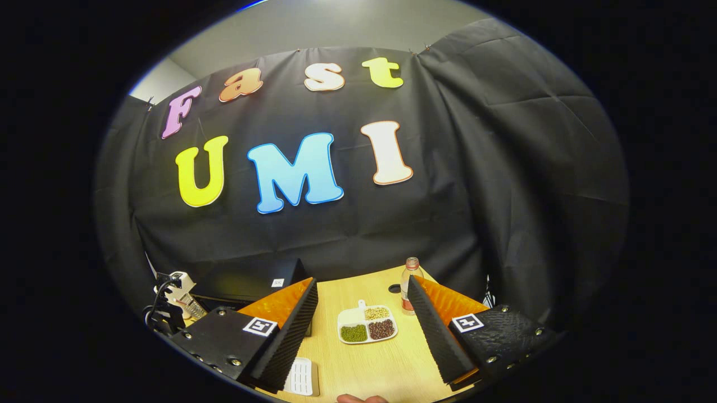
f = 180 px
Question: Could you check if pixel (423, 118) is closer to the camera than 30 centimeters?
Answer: No.

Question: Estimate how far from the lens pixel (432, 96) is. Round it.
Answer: 74 centimeters.

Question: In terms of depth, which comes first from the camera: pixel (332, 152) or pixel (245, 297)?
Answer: Pixel (245, 297).

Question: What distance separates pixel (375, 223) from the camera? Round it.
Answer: 66 centimeters.

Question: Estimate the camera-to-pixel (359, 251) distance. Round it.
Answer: 65 centimeters.

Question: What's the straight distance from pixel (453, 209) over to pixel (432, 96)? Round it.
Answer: 68 centimeters.

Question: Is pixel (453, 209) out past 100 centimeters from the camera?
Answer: No.

